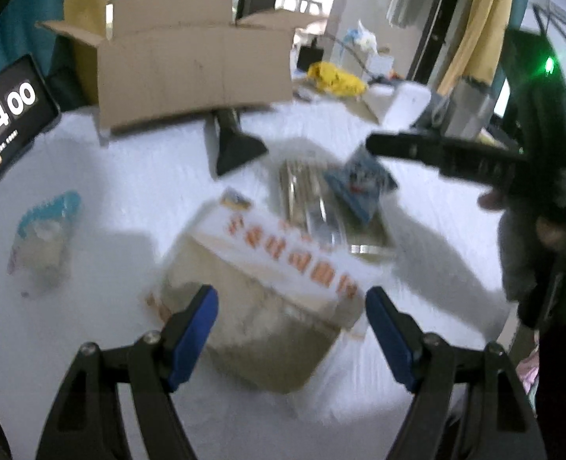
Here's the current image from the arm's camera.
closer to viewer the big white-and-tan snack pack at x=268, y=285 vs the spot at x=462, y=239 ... The big white-and-tan snack pack at x=268, y=285
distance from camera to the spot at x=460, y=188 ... 29.1 cm
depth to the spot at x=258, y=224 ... 14.1 cm
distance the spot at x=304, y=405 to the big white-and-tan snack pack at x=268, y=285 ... 7.4 cm
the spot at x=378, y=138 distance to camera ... 14.3 cm
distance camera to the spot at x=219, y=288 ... 12.4 cm
